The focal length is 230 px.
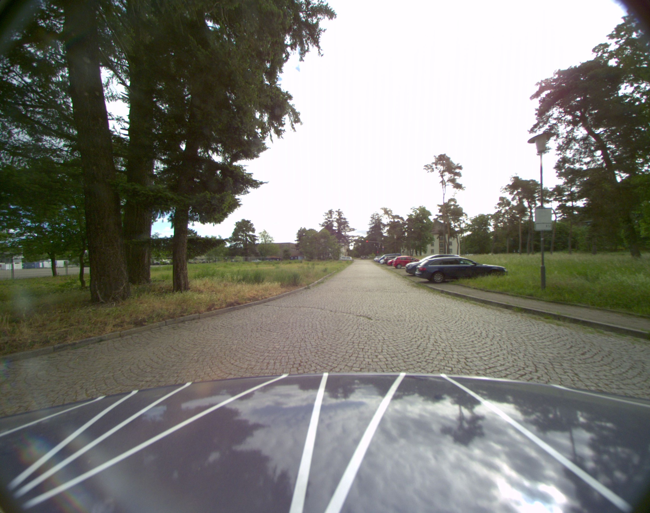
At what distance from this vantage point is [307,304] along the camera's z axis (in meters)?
8.20

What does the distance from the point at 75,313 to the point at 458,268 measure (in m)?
15.1

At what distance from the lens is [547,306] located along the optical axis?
6866 mm

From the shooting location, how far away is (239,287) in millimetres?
10729

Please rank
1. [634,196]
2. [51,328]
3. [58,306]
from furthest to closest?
[634,196]
[58,306]
[51,328]

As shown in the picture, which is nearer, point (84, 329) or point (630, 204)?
point (84, 329)

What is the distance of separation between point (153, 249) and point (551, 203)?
297 ft

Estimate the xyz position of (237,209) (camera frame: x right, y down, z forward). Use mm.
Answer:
(-3487, -1945, 8965)

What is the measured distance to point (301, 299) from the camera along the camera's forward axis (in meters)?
9.54

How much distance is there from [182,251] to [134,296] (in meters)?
2.16

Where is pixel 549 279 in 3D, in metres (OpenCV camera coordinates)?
(8.15, 0.76, 8.32)

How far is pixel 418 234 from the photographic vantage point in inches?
2643

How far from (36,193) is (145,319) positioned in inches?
133

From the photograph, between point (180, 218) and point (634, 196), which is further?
point (634, 196)

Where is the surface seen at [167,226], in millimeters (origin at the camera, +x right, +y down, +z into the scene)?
(-4813, -983, 6903)

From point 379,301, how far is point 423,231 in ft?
243

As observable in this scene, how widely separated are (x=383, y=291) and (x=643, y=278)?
320 inches

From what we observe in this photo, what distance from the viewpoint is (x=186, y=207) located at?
654 cm

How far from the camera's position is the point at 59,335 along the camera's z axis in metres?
4.78

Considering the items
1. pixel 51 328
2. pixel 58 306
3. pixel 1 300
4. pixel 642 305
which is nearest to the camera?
pixel 51 328

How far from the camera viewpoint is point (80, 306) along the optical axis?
19.3ft

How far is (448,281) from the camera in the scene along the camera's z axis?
41.3 feet

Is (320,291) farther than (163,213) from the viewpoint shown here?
Yes
